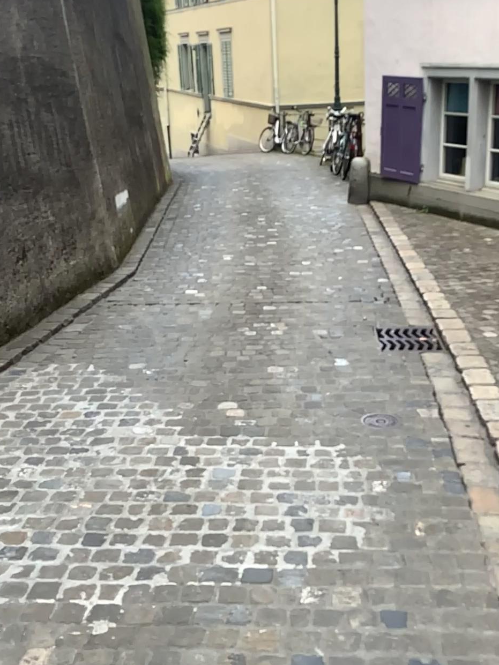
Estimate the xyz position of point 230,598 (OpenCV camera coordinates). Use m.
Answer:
(-0.06, 0.80, 2.58)

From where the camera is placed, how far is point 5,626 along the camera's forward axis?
8.10 ft

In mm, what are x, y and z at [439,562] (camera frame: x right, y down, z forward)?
(616, 746, 2736)

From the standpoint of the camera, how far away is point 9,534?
297cm

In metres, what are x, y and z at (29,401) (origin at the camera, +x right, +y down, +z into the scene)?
(-1.06, 0.33, 4.17)

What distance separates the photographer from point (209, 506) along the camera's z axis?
3.14m

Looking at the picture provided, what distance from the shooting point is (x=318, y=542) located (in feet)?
9.45

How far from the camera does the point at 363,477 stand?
10.9 feet

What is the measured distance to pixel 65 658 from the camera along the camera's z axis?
7.63 ft

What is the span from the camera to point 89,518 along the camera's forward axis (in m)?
3.06

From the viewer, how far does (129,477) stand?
3367 millimetres

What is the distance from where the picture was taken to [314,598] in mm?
2567

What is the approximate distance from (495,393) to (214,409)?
1362mm
